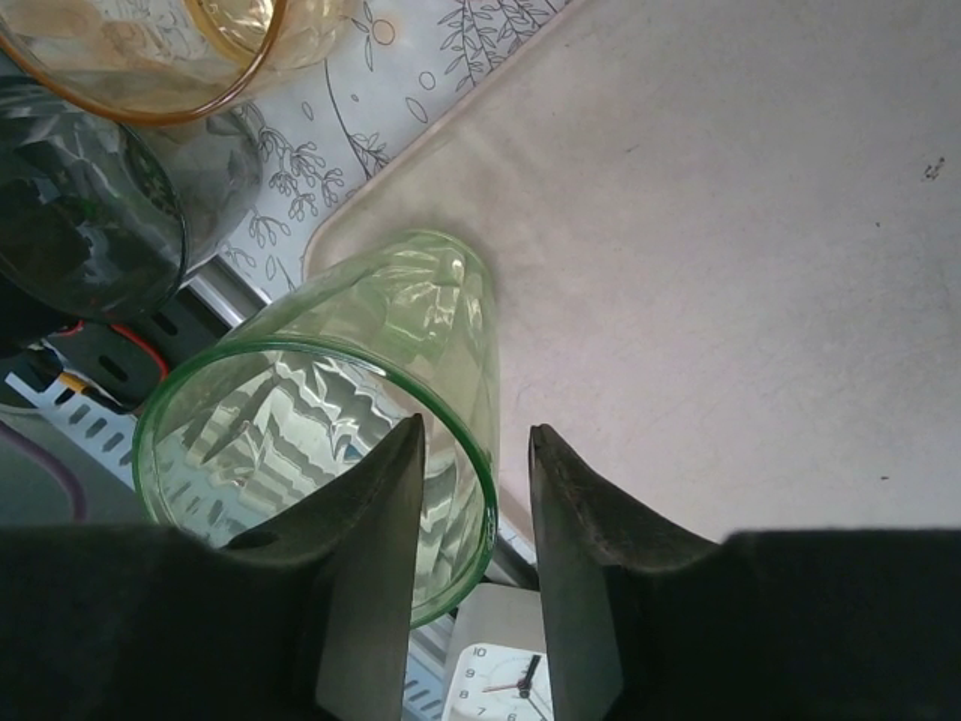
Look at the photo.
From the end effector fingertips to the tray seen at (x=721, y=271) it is 5.7 inches.
